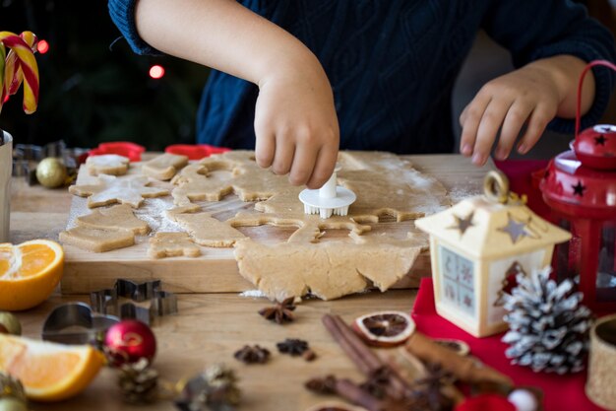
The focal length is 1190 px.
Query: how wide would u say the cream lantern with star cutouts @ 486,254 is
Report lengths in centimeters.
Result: 7.6 cm
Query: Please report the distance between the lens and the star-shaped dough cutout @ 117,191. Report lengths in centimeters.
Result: 97.4 cm
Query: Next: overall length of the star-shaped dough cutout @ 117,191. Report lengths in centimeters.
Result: 8.1 cm
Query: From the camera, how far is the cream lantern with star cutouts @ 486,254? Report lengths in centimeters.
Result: 71.4 cm
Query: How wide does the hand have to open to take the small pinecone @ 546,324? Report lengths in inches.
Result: 2.1 in
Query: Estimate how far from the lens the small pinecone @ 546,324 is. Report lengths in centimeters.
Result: 70.2 cm
